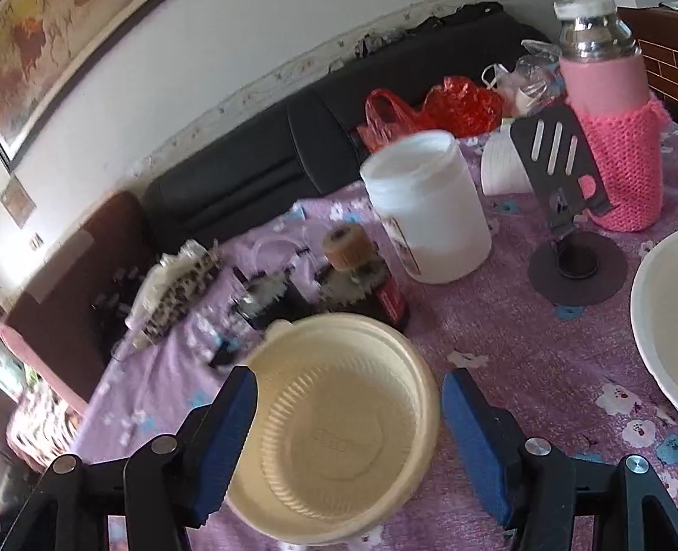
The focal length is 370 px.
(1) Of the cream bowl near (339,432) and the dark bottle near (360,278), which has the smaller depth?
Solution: the cream bowl
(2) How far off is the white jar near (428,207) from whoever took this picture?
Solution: ~261 mm
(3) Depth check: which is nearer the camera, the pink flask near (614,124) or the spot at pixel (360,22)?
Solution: the pink flask near (614,124)
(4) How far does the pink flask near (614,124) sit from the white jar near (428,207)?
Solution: ~156 mm
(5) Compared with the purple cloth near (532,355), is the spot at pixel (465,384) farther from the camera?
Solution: no
